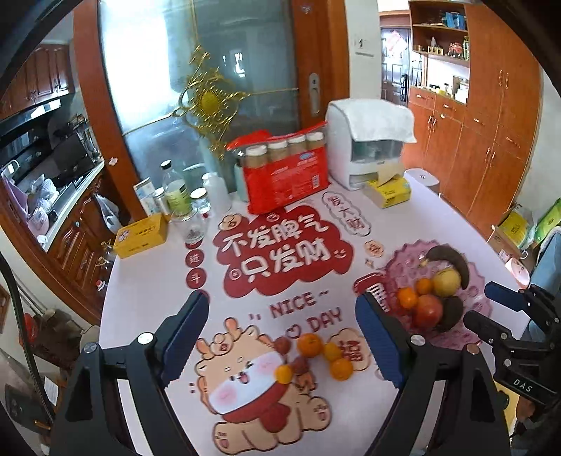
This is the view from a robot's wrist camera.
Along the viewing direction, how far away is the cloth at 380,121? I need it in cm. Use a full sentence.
From the viewpoint of this photo, the cloth at 380,121 is 52.7 cm away.
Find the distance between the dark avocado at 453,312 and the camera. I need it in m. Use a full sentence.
The camera sees the dark avocado at 453,312 at a depth of 0.302 m.
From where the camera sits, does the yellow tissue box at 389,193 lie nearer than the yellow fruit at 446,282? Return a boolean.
false
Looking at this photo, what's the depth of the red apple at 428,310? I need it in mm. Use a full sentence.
Seen from the camera, the red apple at 428,310 lies at a depth of 310 mm.
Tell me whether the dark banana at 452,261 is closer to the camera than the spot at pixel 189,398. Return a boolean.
false
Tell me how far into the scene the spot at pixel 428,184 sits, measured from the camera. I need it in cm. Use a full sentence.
The spot at pixel 428,184 sits 128.1 cm from the camera.
